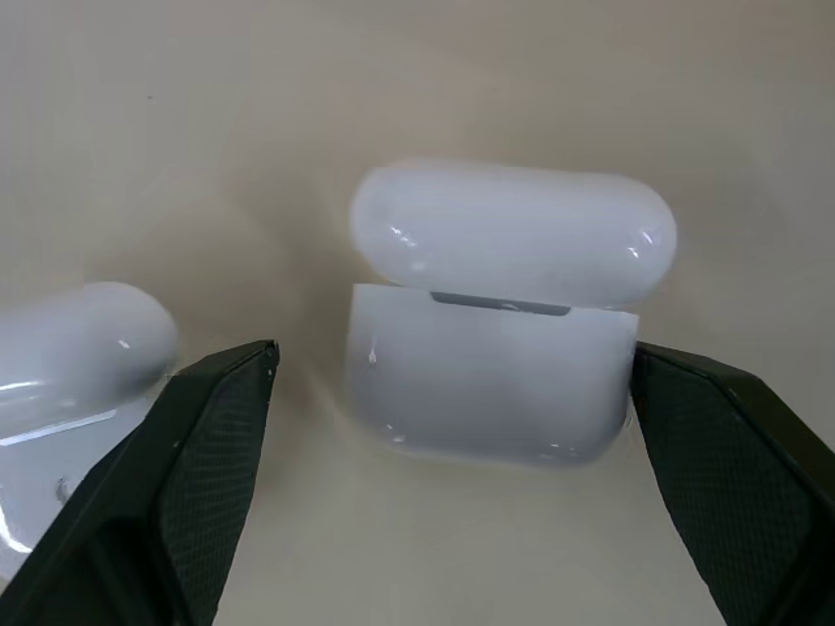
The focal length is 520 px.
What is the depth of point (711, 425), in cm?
7.1
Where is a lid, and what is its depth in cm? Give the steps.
Pixel: (493, 231)
Edge pixels: (352, 220), (675, 247)
Apparent size = sqrt((675 - 352)^2 + (247 - 220)^2) = 324 px
True size: about 4.8 cm
Depth = focal length * true size / apparent size = 520 * 4.8 / 324 = 7.7 cm
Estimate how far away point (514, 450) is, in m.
0.09
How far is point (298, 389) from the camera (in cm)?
9.5
